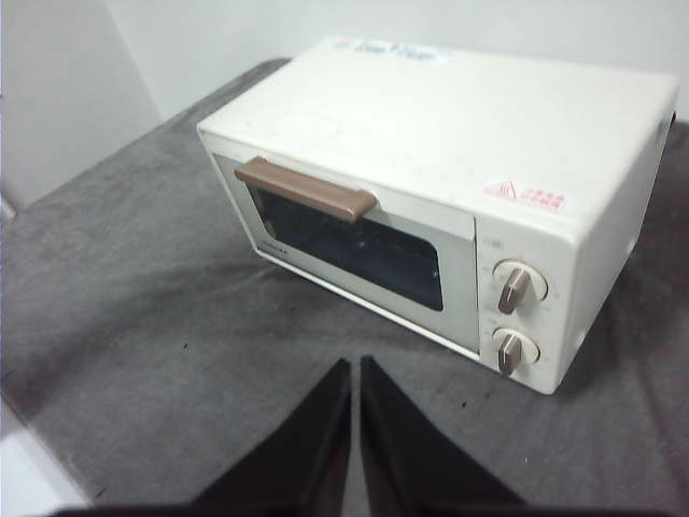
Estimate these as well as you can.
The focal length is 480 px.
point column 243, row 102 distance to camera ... 48.1 cm
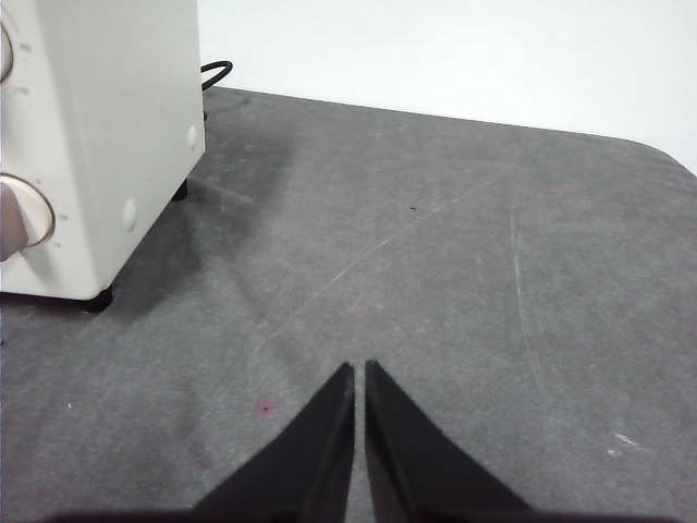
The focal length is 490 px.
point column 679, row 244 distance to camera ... 45.6 cm
